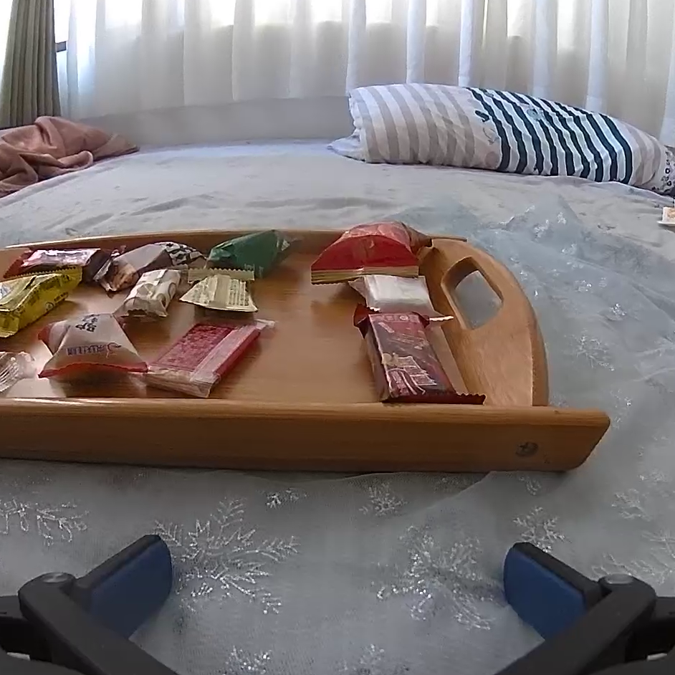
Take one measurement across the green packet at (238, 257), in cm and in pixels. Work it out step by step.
Physical size ≈ 5.1 cm
Opposite edges: (207, 263), (286, 250)
Apparent size = √((286 − 207)² + (263 − 250)²) = 80 px
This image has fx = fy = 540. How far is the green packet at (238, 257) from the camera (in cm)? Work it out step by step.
Distance from the camera = focal length × physical size / apparent size = 540 × 5.1 / 80 = 34.4 cm
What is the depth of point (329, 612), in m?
0.137
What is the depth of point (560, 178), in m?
1.089
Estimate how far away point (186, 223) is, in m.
0.508
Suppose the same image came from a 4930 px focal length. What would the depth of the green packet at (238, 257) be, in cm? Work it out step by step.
Distance from the camera = focal length × physical size / apparent size = 4930 × 5.1 / 80 = 314.3 cm
